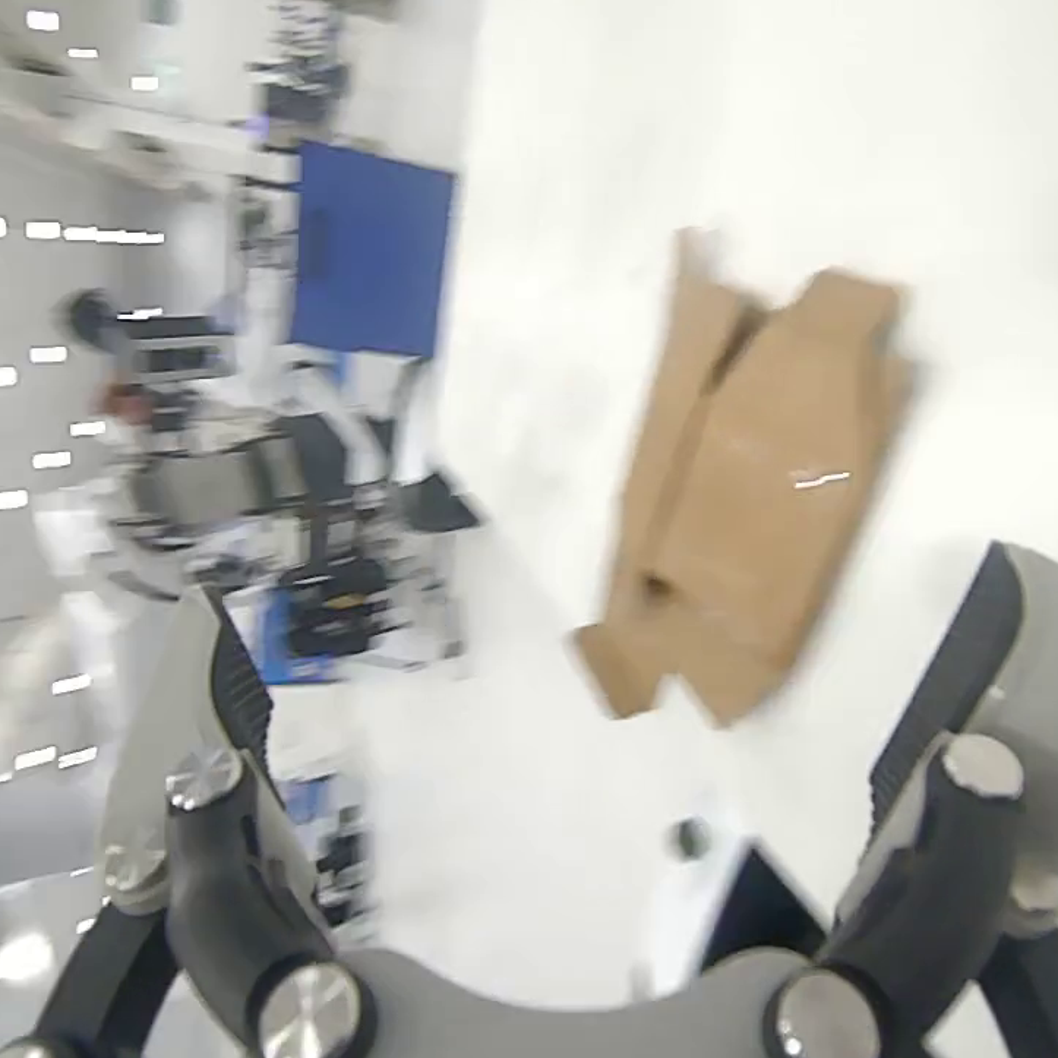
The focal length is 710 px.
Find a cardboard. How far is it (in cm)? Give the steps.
Location: (768, 420)
Opposite edges: (695, 691), (797, 297)
Apparent span = sqrt((797 - 695)^2 + (691 - 297)^2) = 407 px
Physical span ≈ 15.6 cm
Depth = focal length * physical span / apparent span = 710 * 15.6 / 407 = 27.2 cm
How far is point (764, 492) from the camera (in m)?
0.26
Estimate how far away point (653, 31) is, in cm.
37.9
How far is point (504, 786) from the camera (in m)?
2.89
